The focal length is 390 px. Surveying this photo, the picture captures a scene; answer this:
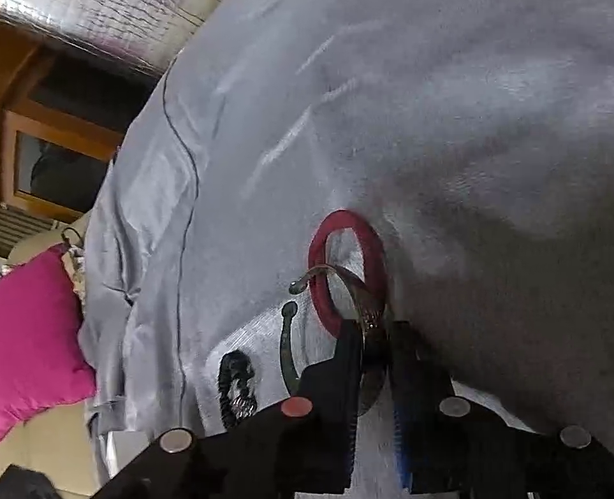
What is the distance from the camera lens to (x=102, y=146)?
84.8cm

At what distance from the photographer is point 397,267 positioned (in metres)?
0.138

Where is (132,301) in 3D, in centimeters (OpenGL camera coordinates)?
(-31.7, -9.4, -65.4)

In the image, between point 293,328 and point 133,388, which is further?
point 133,388

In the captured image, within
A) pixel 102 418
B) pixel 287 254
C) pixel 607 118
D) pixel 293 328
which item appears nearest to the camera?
pixel 607 118

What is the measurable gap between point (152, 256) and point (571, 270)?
1.771 ft

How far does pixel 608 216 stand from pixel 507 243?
33mm

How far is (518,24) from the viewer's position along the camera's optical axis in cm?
11.8

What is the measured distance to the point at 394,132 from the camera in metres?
0.164

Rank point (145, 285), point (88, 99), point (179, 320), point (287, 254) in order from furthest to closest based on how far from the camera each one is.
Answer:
point (88, 99), point (145, 285), point (179, 320), point (287, 254)

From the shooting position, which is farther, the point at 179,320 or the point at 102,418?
the point at 102,418

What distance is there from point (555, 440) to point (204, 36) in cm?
60.1

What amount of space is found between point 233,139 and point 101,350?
519 millimetres

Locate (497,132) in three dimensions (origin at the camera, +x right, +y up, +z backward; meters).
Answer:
(0.064, 0.040, -0.119)

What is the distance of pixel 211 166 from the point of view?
41.3 centimetres

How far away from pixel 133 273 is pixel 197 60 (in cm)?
36.7

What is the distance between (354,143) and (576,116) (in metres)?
0.110

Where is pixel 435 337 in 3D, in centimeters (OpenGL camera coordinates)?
(4.1, -2.9, -12.1)

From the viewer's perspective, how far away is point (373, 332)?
13.2 centimetres

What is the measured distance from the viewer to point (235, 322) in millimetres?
258

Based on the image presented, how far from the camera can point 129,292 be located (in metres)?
0.645

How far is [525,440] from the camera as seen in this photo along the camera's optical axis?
0.070 meters

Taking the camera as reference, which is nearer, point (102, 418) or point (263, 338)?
point (263, 338)
